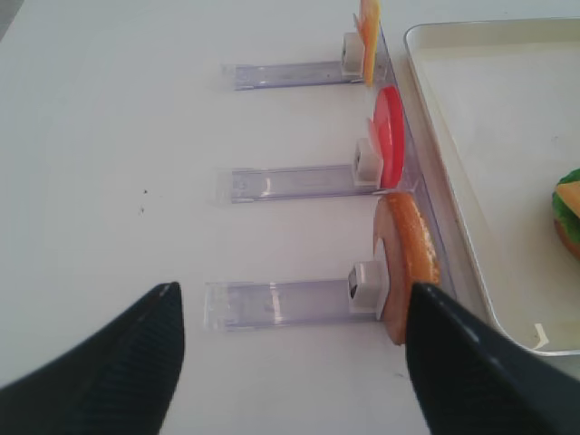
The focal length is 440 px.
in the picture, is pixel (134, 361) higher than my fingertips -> No.
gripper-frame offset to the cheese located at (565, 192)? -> Move the gripper 20.1 cm right, 4.6 cm down and 20.2 cm forward.
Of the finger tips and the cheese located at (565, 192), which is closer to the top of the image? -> The cheese located at (565, 192) is closer to the top edge than the finger tips.
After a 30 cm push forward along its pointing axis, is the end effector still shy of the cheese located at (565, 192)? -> no
